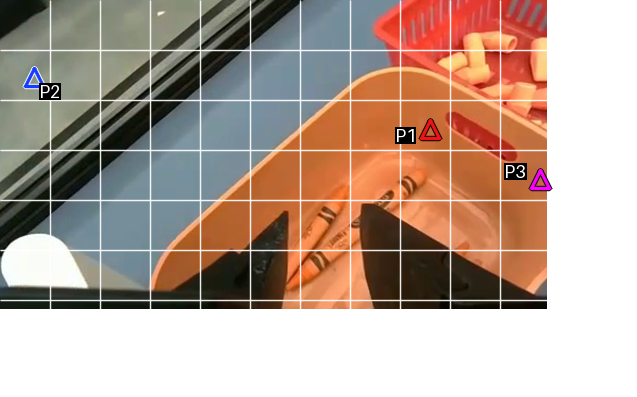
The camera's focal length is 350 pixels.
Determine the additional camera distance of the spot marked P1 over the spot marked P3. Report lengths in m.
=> 0.037 metres
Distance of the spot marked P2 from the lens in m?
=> 1.769 metres
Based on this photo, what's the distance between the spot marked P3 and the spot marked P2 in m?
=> 2.121 metres
